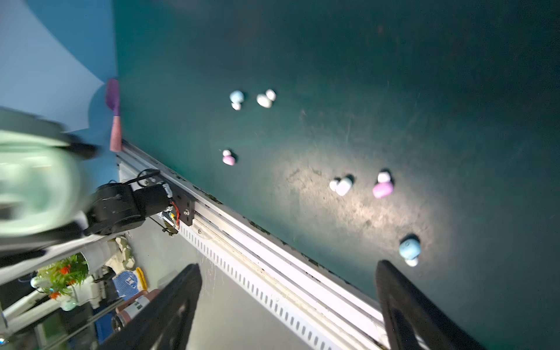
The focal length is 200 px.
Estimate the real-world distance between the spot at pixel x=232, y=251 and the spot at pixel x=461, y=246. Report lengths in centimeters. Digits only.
34.5
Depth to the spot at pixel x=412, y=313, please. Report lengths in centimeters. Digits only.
7.1
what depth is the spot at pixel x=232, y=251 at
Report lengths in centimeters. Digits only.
38.6
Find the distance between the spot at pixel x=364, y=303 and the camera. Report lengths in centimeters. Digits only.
25.6
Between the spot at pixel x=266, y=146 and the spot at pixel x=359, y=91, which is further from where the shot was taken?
spot at pixel x=266, y=146
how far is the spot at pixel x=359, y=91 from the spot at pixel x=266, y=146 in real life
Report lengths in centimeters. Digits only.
14.7
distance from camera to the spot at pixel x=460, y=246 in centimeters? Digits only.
19.4
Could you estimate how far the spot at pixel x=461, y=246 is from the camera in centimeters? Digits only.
19.4
